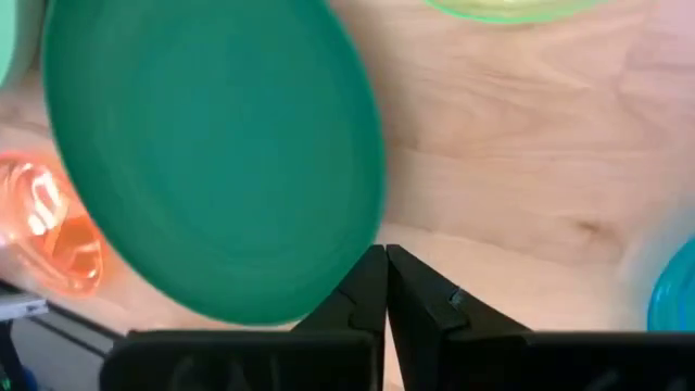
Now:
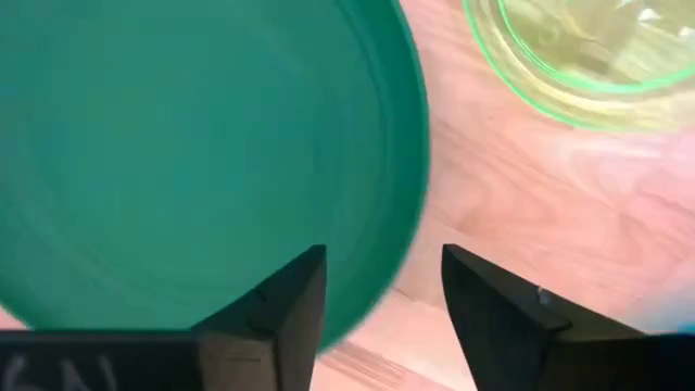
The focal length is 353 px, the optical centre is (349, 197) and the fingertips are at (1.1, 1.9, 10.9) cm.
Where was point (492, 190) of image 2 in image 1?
[471, 111]
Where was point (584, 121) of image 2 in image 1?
[537, 14]
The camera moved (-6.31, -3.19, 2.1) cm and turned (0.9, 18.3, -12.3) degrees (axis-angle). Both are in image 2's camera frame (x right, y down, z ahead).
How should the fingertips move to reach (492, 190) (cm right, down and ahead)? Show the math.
Same point in image 1: (471, 111)
Lens distortion: small
Without the rotation = (471, 111) rotated by (-0.9, -18.3, 12.3) degrees = (368, 136)
Shift in x = 368 - 492 = -124 px
Pixels from centre = 368 - 349 = 19 px
Depth = (focal length * move right - pixels from centre * move ahead) / shift = (353 * (-6.31) - 19 * 2.1) / (-124) = (-2227.43 - 39.9) / (-124) = -2267.33 / (-124) = 18.3 cm
Right of the camera = (x - centre x) * depth / focal length = (492 - 349) * 18.3 / 353 = 7.4 cm
Down from the camera = (y - centre y) * depth / focal length = (190 - 197) * 18.3 / 353 = -0.4 cm
From the fingertips = (right, down, depth) - fingertips = (7.4, -0.4, 18.3) - (1.1, 1.9, 10.9) = (6.3, -2.3, 7.4) cm
Between the fingers? no
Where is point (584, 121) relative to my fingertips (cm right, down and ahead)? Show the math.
Same point in image 1: (537, 14)
Lens distortion: small
Without the rotation = (537, 14) rotated by (-0.9, -18.3, 12.3) degrees = (438, 69)
Shift in x = 438 - 584 = -146 px
Pixels from centre = 438 - 349 = 89 px
Depth = (focal length * move right - pixels from centre * move ahead) / shift = (353 * (-6.31) - 89 * 2.1) / (-146) = (-2227.43 - 186.9) / (-146) = -2414.33 / (-146) = 16.5 cm
Right of the camera: about 11.1 cm
Down from the camera: about -3.7 cm
From the fingertips = (right, down, depth) - fingertips = (11.1, -3.7, 16.5) - (1.1, 1.9, 10.9) = (10.0, -5.6, 5.6) cm
Between the fingers? no
